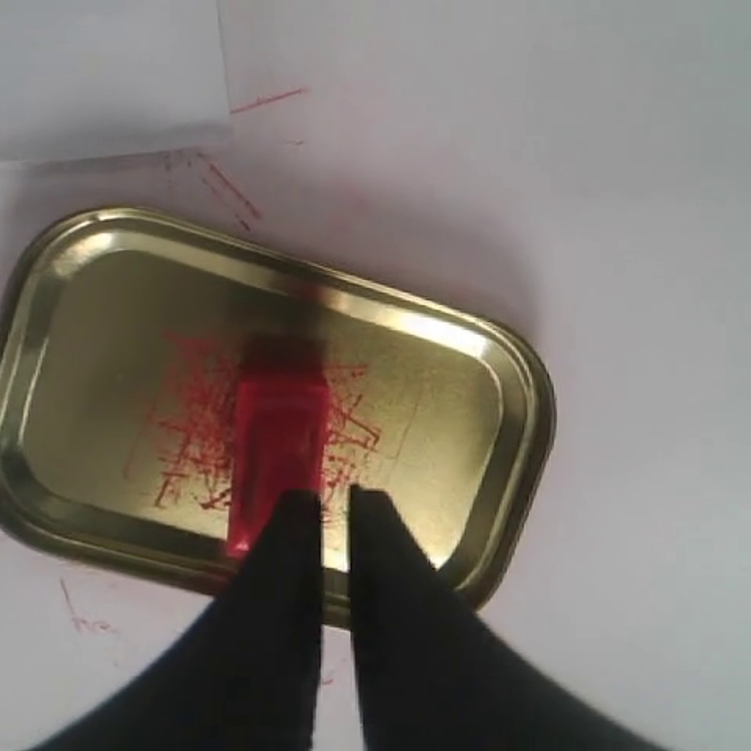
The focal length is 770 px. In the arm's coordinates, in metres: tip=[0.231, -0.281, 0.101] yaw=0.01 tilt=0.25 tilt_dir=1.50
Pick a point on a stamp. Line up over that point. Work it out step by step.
Stamp: pixel (280, 413)
Where the gripper would land: (325, 458)
Offset right in the image ~ -0.010 m
Offset up in the image ~ 0.010 m
Image right, in the arm's axes = (cos(yaw), sin(yaw)) = (cos(0.01), sin(0.01)) = (1.000, 0.010)
Image up, in the arm's axes = (-sin(yaw), cos(yaw)) = (-0.010, 1.000)
Move = offset right * image right + offset up * image up = -0.010 * (1.000, 0.010) + 0.010 * (-0.010, 1.000) = (-0.010, 0.010) m
New position = tip + move = (0.231, -0.281) + (-0.010, 0.010) = (0.221, -0.271) m
Length of the move = sqrt((-0.010)**2 + 0.010**2) = 0.014 m
Lined up already (within 0.02 m)? 0.014 < 0.02, so yes
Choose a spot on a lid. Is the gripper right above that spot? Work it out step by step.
Lid: pixel (2, 393)
Where the gripper would land: (325, 458)
Offset right in the image ~ -0.074 m
Offset up in the image ~ 0.013 m
Image right, in the arm's axes = (cos(yaw), sin(yaw)) = (cos(0.01), sin(0.01)) = (1.000, 0.010)
Image up, in the arm's axes = (-sin(yaw), cos(yaw)) = (-0.010, 1.000)
Move = offset right * image right + offset up * image up = -0.074 * (1.000, 0.010) + 0.013 * (-0.010, 1.000) = (-0.074, 0.012) m
New position = tip + move = (0.231, -0.281) + (-0.074, 0.012) = (0.157, -0.269) m
Length of the move = sqrt((-0.074)**2 + 0.012**2) = 0.075 m
Lined up (within 0.02 m)? 0.075 >= 0.02, so no
